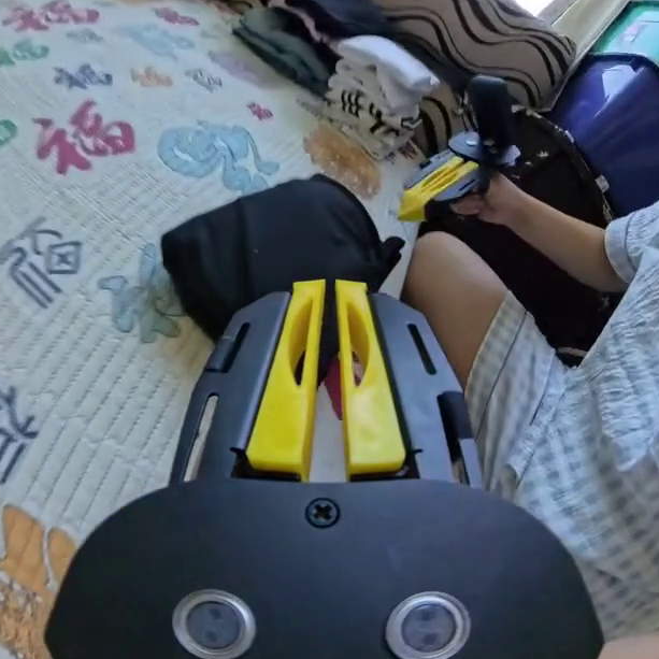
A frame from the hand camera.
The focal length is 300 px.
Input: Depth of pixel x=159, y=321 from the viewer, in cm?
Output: 20.6 cm.
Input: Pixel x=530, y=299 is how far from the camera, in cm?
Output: 71.8 cm.
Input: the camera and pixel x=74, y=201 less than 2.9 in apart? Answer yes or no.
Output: No.
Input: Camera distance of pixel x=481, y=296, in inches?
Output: 15.8 in.
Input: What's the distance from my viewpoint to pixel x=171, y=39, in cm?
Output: 32.7 cm.
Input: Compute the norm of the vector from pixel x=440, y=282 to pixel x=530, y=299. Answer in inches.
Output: 18.8 in.
